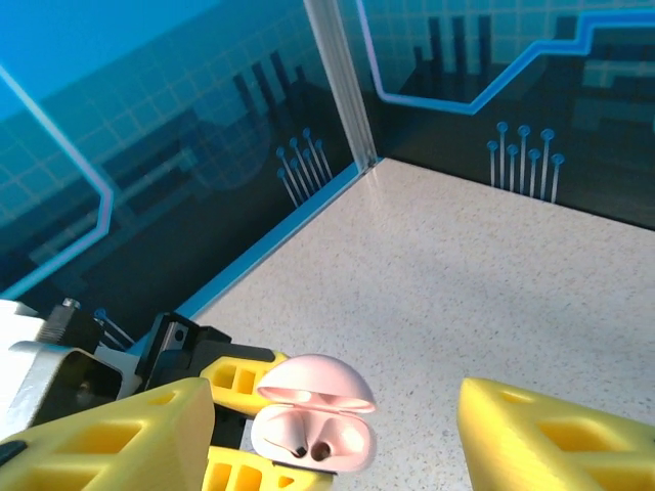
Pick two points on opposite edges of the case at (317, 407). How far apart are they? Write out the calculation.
Real span ≈ 4.1 cm
Opposite edges: (309, 468), (324, 356)
Span in pixels = √((324 − 309)² + (468 − 356)²) = 113 px
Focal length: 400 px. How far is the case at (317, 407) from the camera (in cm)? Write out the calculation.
Depth = focal length × real span / span in pixels = 400 × 4.1 / 113 = 14.5 cm
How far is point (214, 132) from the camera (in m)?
0.715
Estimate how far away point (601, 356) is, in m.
0.477
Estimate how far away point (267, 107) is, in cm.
76.7
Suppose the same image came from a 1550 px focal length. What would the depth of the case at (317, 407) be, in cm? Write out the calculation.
Depth = focal length × real span / span in pixels = 1550 × 4.1 / 113 = 56.2 cm
